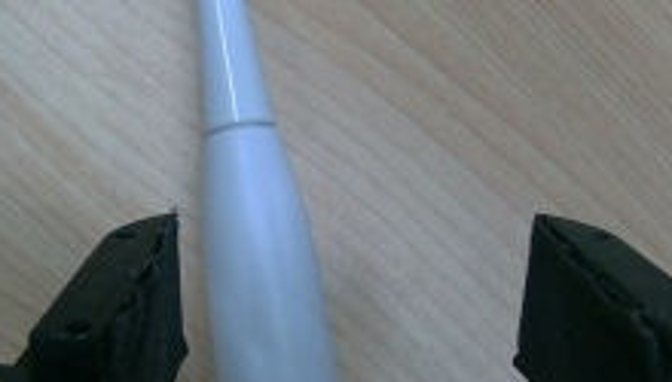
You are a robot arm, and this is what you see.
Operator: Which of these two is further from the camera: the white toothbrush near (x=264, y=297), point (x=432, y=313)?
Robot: Point (x=432, y=313) is further away.
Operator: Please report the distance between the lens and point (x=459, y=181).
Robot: I'd say 16.3cm.
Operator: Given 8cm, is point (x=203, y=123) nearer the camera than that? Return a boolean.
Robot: False
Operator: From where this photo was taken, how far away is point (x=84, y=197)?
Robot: Depth: 14.5cm.
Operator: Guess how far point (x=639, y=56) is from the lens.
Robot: Roughly 17.8cm.
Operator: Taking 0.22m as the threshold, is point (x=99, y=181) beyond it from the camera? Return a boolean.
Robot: False
